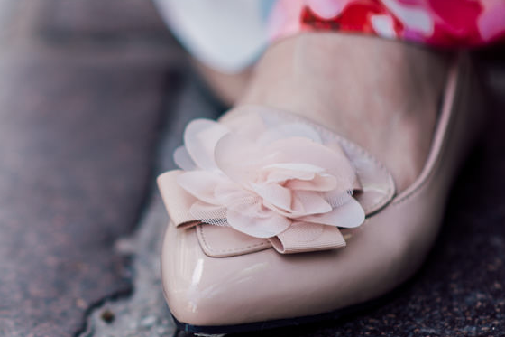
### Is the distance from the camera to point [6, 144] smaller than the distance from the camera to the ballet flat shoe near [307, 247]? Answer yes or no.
No.

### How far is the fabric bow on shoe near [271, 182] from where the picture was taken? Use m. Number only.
0.483

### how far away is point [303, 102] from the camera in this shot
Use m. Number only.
0.521

